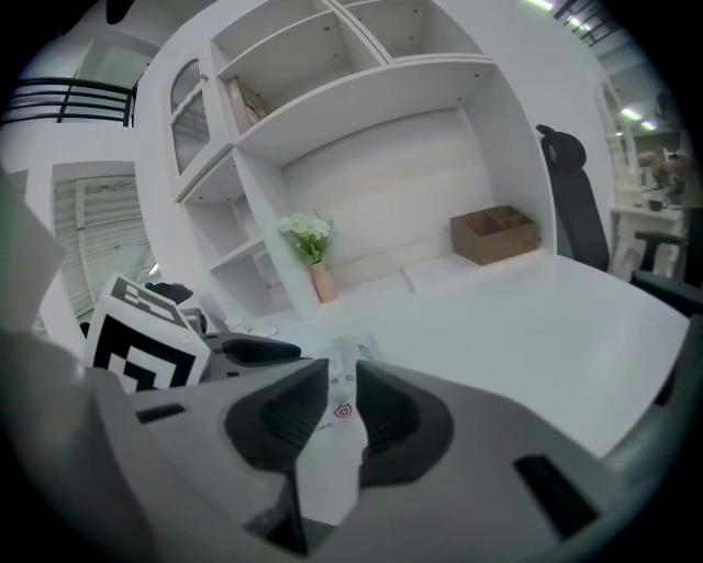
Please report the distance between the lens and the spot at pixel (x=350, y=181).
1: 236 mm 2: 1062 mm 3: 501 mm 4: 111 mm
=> 3
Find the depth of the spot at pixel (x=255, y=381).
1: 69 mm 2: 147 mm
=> 1
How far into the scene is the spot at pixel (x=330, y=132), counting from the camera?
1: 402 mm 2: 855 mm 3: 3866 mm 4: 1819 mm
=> 1
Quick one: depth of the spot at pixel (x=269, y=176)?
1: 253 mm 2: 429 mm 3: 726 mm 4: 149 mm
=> 2
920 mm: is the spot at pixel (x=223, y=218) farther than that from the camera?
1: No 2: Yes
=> 1
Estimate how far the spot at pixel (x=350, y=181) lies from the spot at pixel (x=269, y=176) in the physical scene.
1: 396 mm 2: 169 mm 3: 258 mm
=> 3
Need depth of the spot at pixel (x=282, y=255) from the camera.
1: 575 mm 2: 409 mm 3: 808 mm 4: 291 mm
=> 2
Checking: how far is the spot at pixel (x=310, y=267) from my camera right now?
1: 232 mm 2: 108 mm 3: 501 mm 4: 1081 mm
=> 3
